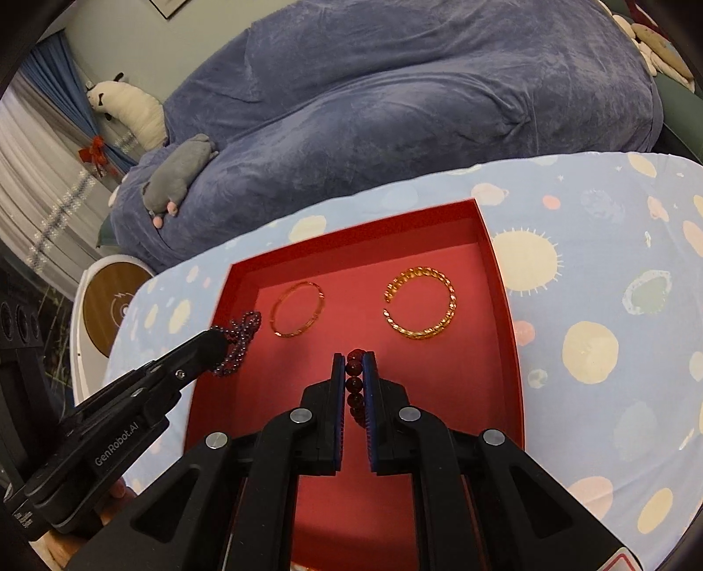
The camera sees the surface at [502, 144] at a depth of 56cm.
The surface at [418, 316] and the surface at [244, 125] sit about 128cm from each other.
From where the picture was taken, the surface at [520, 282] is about 18cm away.
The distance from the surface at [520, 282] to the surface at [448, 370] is 9cm.
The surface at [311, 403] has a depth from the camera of 9cm.
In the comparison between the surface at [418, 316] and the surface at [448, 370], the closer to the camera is the surface at [448, 370].
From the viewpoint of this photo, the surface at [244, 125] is 102cm away.
